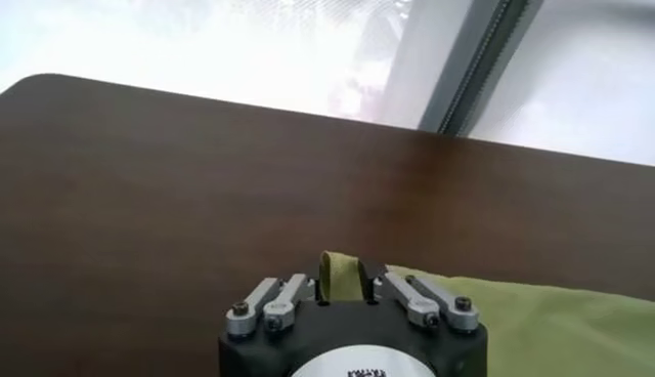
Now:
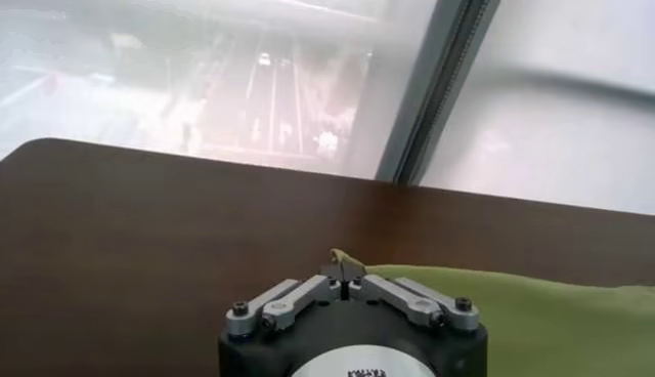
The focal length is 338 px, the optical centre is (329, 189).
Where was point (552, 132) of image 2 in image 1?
[637, 76]
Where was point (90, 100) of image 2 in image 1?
[98, 34]
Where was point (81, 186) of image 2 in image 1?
[85, 129]
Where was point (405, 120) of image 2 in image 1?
[458, 60]
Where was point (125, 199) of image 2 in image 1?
[135, 144]
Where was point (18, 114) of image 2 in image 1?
[22, 49]
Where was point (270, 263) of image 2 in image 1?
[305, 224]
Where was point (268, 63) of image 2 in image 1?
out of view
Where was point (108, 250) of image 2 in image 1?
[116, 204]
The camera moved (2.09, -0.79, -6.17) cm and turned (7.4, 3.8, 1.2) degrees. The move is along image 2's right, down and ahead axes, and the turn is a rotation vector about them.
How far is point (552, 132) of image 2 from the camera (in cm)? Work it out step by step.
Match in image 1: (637, 76)
Lens distortion: small
Without the rotation = (637, 76) rotated by (-7.4, -3.8, -1.2) degrees = (587, 122)
Shift in x = 587 - 552 = 35 px
Pixels from centre = 587 - 329 = 258 px
Depth = (focal length * move right - pixels from centre * move ahead) / shift = (338 * 2.09 - 258 * (-6.17)) / 35 = (706.42 - (-1591.86)) / 35 = 2298.28 / 35 = 65.7 cm
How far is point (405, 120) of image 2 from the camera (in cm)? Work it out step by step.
Match in image 1: (458, 60)
Lens distortion: small
Without the rotation = (458, 60) rotated by (-7.4, -3.8, -1.2) degrees = (426, 108)
Shift in x = 426 - 405 = 21 px
Pixels from centre = 426 - 329 = 97 px
Depth = (focal length * move right - pixels from centre * move ahead) / shift = (338 * 2.09 - 97 * (-6.17)) / 21 = (706.42 - (-598.49)) / 21 = 1304.91 / 21 = 62.1 cm
